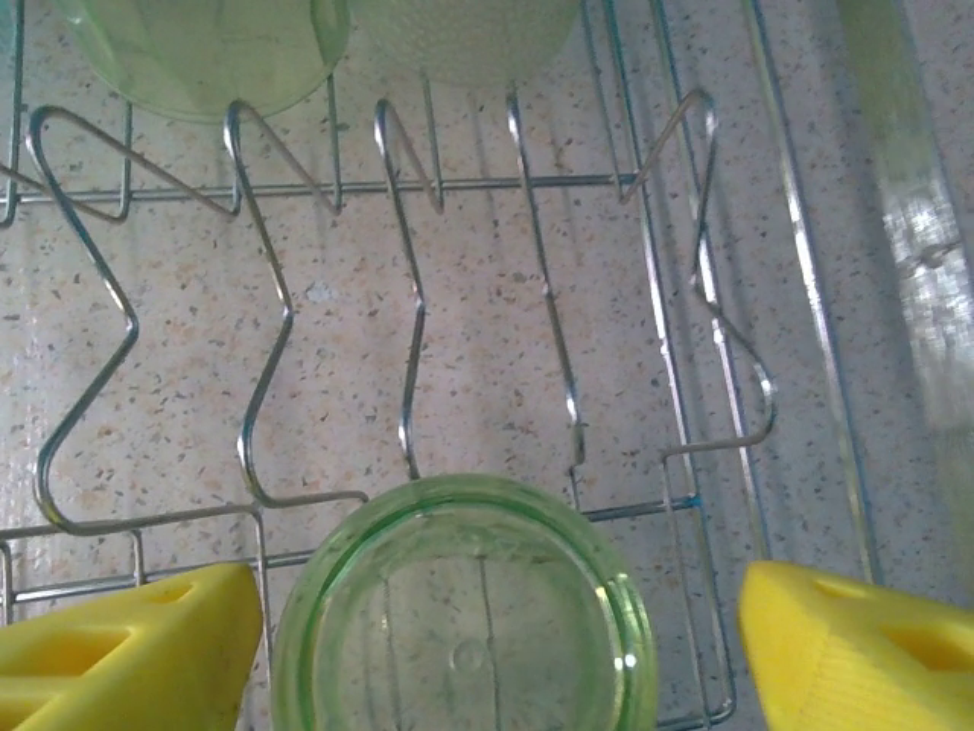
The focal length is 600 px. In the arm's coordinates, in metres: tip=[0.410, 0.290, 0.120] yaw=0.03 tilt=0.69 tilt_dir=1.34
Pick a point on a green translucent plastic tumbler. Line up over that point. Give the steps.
Green translucent plastic tumbler: pixel (180, 57)
Where the gripper would land: (430, 543)
Error right in the image: about -0.076 m
Error up in the image: about 0.136 m
Image right, in the arm's axes = (cos(yaw), sin(yaw)) = (cos(0.03), sin(0.03)) = (1.000, 0.030)
Image up, in the arm's axes = (-sin(yaw), cos(yaw)) = (-0.030, 1.000)
Move = error right * image right + error up * image up = -0.076 * (1.000, 0.030) + 0.136 * (-0.030, 1.000) = (-0.080, 0.134) m
Target = tip + move = (0.410, 0.290) + (-0.080, 0.134) = (0.330, 0.424) m
Length of the move = sqrt((-0.080)^2 + 0.134^2) = 0.156 m
Already lined up (within 0.02 m)? 0.156 >= 0.02, so no
